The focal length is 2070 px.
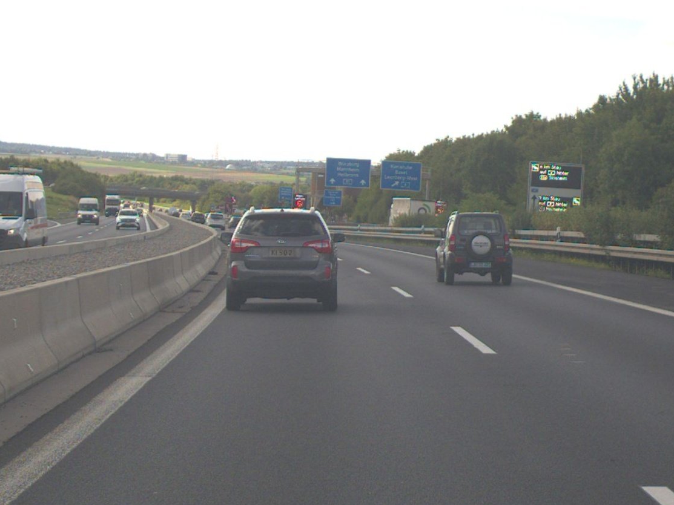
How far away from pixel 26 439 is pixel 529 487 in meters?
4.09

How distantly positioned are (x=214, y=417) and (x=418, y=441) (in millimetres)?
2277

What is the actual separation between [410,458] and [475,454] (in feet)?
1.73

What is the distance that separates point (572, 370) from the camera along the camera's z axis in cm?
2096

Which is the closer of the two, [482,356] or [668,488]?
[668,488]

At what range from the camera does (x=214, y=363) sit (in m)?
21.7

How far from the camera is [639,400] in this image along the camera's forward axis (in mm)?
17635

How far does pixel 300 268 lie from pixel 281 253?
1.51 feet

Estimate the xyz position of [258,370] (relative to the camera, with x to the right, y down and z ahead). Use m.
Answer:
(-0.79, 1.17, 20.73)

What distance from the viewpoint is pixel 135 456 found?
1313cm

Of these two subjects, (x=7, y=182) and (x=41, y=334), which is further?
(x=7, y=182)

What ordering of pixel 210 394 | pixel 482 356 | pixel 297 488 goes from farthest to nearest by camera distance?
pixel 482 356 > pixel 210 394 > pixel 297 488

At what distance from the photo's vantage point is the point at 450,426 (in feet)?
51.3

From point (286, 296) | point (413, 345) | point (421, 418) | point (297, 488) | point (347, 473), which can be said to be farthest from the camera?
point (286, 296)

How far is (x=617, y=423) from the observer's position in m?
15.6

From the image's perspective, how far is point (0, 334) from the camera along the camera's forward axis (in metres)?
17.3

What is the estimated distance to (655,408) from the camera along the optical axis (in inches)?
666

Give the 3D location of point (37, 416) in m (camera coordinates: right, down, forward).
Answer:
(-2.35, 1.28, 16.33)

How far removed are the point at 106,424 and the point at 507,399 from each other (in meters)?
3.92

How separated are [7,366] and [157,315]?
12.9 metres

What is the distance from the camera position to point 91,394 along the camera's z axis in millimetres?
17840

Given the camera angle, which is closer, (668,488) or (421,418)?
(668,488)

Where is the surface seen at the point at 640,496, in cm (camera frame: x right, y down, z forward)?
(168, 134, 1147)
